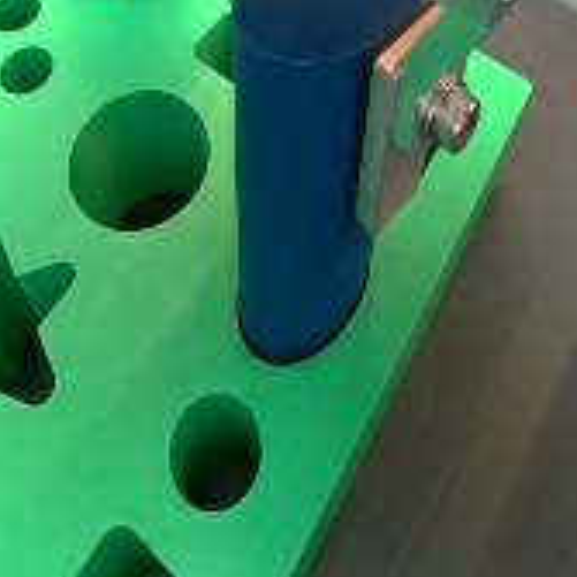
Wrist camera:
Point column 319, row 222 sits 13.9 cm from the camera.
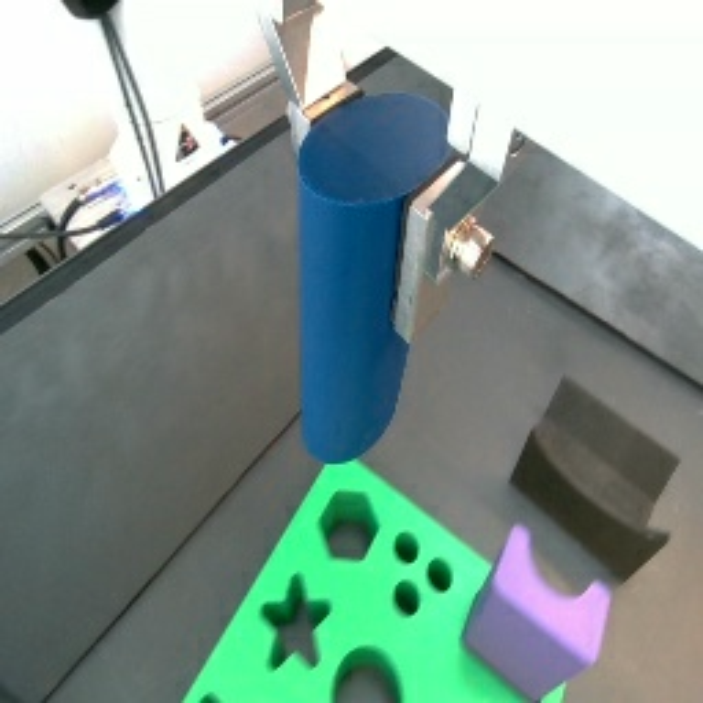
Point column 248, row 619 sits 34.4 cm from the camera.
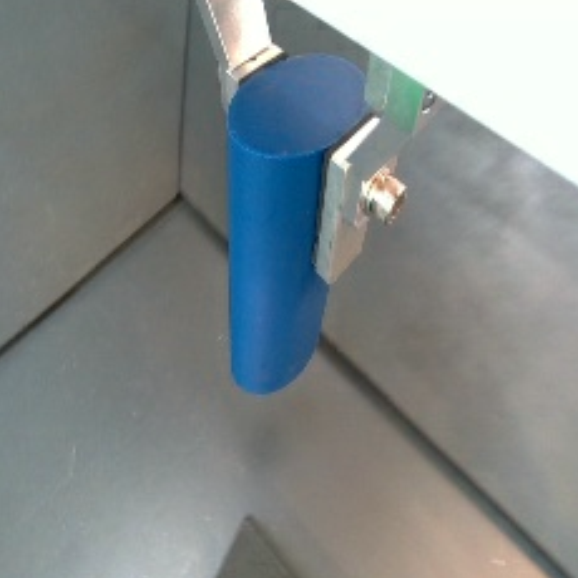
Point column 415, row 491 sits 27.8 cm from the camera.
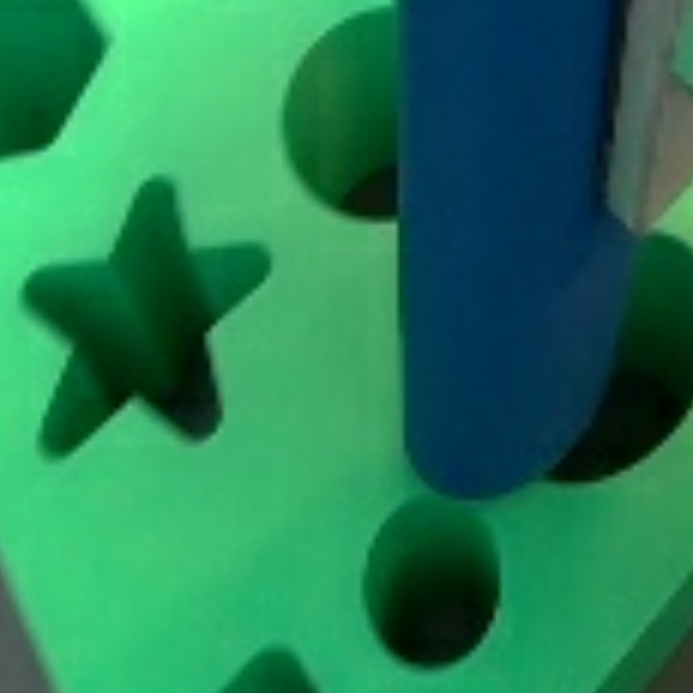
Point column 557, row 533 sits 18.5 cm from the camera.
